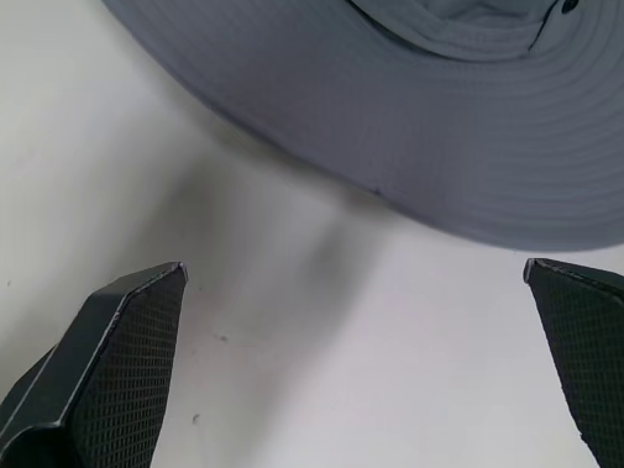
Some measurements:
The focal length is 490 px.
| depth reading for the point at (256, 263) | 17.1 cm. |
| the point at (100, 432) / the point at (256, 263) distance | 11.2 cm. |
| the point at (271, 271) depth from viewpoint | 17.2 cm. |
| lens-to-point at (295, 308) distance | 17.2 cm. |
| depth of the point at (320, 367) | 17.0 cm. |
